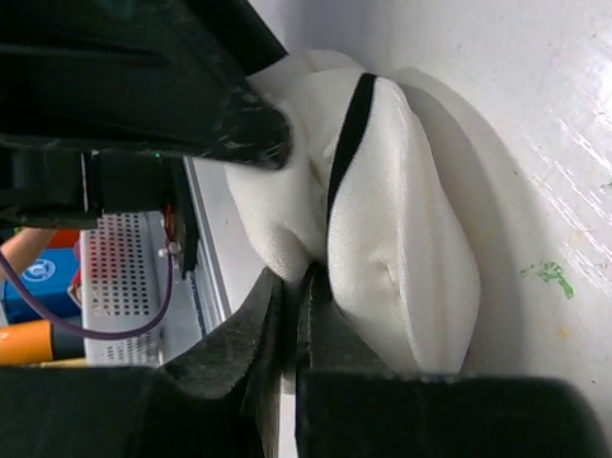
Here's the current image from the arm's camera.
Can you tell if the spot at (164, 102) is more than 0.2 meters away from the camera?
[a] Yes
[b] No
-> b
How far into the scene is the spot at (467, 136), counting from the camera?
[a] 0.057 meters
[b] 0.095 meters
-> b
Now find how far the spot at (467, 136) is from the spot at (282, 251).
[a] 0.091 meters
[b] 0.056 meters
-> b
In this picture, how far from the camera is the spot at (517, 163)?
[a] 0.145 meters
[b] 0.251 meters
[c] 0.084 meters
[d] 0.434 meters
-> c
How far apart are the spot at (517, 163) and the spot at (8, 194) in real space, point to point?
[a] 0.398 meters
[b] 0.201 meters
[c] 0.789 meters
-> a
